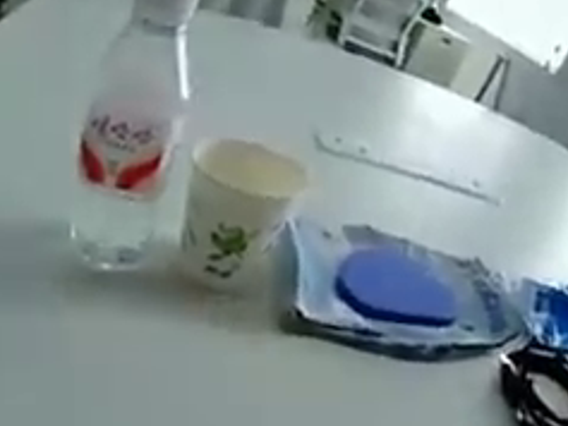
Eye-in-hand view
Q: Asked to hand over the right-hand one of the two as seen in the picture, which would you give, the blue disc or the paper cup?
A: the blue disc
Q: Looking through the back of a transparency of this image, is the paper cup on the left or right of the blue disc?
A: right
